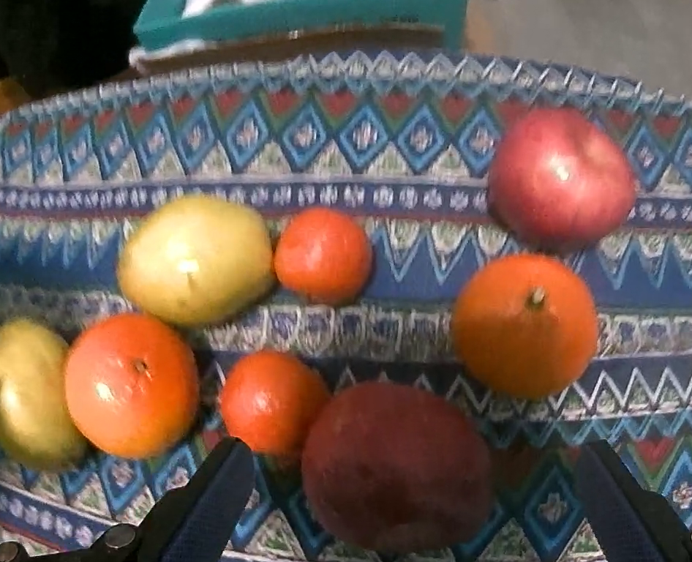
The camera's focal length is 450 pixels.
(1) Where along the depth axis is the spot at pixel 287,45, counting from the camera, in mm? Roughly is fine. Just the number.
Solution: 431
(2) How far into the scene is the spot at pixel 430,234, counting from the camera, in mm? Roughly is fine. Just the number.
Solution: 244
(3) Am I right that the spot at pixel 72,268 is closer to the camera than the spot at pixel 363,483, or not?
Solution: no
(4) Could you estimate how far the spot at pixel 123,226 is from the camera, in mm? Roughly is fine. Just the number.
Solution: 269
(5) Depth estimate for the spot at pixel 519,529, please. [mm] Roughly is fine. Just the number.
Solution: 170
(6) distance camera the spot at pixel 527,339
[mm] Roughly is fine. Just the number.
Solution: 164
